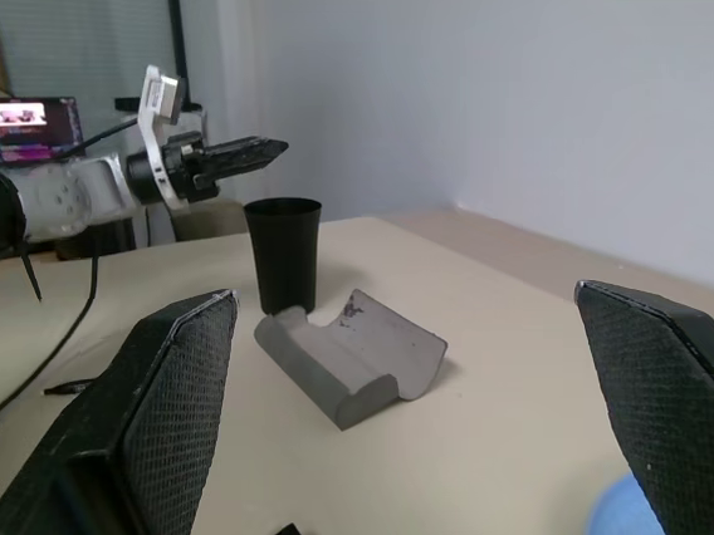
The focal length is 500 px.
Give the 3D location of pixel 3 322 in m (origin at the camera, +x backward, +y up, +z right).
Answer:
(-0.512, -0.057, -0.368)

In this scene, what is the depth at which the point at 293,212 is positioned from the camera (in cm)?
53.4

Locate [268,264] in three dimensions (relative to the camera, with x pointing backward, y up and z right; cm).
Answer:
(-51.0, 0.3, -9.0)

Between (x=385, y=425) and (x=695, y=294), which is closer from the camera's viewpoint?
(x=385, y=425)

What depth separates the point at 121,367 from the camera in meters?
0.07

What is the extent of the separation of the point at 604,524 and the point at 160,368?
0.29 m

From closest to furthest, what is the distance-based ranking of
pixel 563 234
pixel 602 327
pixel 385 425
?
pixel 602 327
pixel 385 425
pixel 563 234

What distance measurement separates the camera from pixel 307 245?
1.697 feet

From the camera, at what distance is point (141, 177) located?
455 mm

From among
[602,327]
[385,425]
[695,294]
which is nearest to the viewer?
[602,327]

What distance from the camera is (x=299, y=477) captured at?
32.2 cm

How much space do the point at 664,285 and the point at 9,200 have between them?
2.305 feet

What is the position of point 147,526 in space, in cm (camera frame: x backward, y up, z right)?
(-6.2, -3.3, -2.7)

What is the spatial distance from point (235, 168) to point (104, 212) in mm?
125

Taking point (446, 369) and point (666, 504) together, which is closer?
point (666, 504)

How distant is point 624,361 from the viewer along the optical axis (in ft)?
0.27

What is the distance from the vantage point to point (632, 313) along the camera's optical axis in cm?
8.1

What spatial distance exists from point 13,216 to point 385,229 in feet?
1.90

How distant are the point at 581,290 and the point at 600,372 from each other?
0.02m

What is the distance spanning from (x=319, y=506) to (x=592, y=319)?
0.25 m

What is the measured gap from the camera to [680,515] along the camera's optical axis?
6.8 cm

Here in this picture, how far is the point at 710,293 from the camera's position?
589 millimetres

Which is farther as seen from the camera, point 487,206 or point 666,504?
point 487,206
